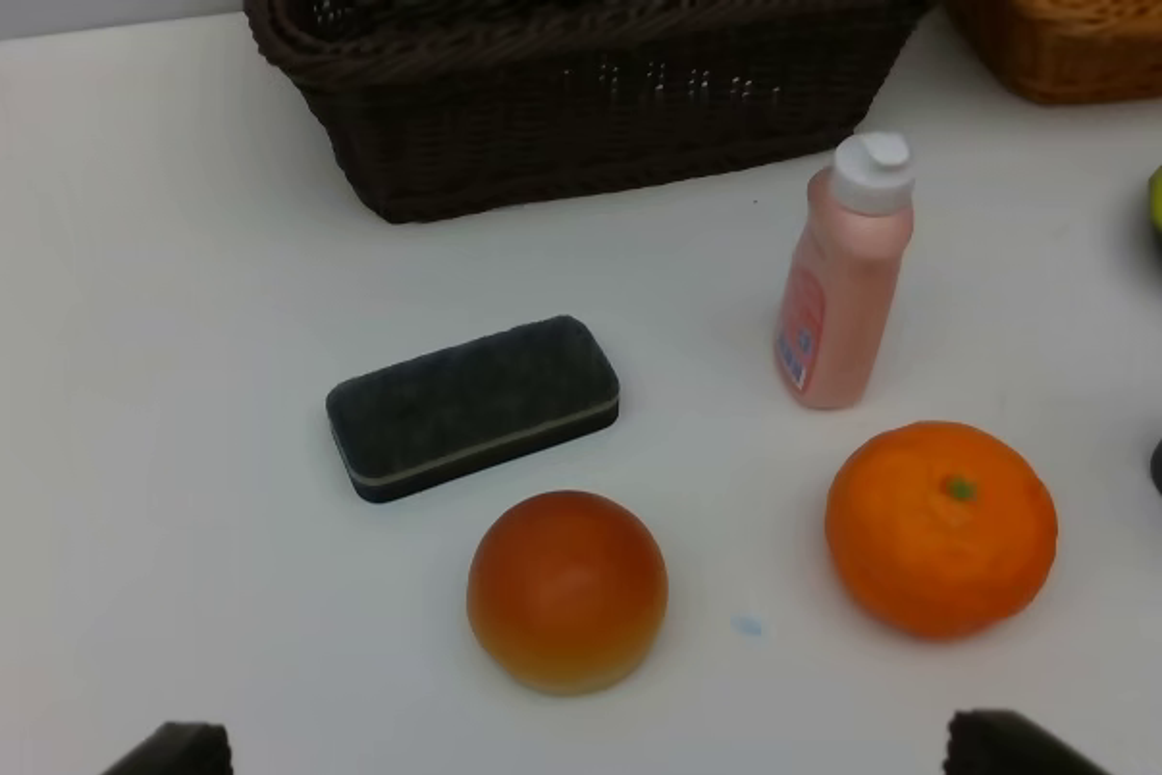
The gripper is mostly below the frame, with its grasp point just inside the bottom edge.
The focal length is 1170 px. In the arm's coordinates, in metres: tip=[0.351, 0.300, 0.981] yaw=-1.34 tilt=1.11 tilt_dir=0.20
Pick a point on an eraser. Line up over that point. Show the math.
Eraser: at (473, 405)
Going straight down, the gripper lands: below the picture
Offset right in the picture: about -0.018 m
Offset up in the picture: about 0.233 m
Picture right, in the arm's axes = (cos(yaw), sin(yaw)) = (cos(-1.34), sin(-1.34)) = (0.229, -0.973)
Picture up, in the arm's axes = (-sin(yaw), cos(yaw)) = (0.973, 0.229)
Move = offset right * picture right + offset up * picture up = -0.018 * (0.229, -0.973) + 0.233 * (0.973, 0.229) = (0.223, 0.071) m
New position = tip + move = (0.351, 0.300) + (0.223, 0.071) = (0.574, 0.371) m
Distance to move = sqrt(0.223^2 + 0.071^2) = 0.234 m
Lined up to begin with (within 0.02 m)? 0.234 >= 0.02, so no
